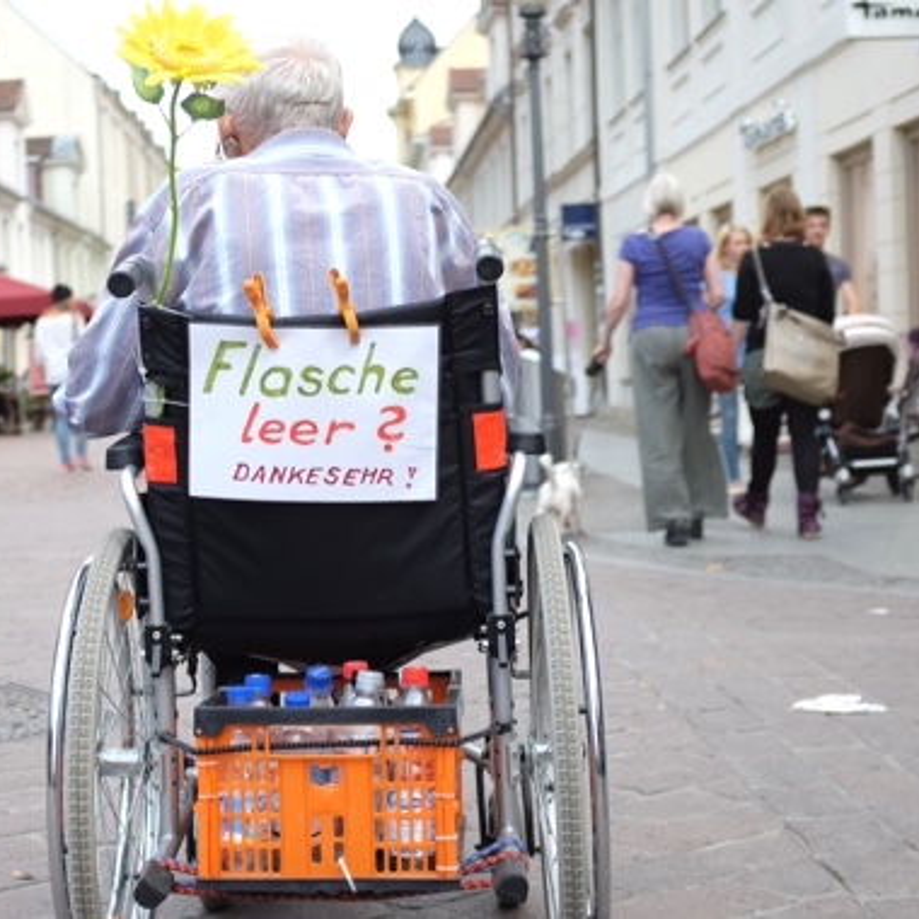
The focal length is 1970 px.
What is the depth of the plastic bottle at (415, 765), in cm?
301.6
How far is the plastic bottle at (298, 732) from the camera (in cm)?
304.7
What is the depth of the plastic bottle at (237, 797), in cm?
303.5
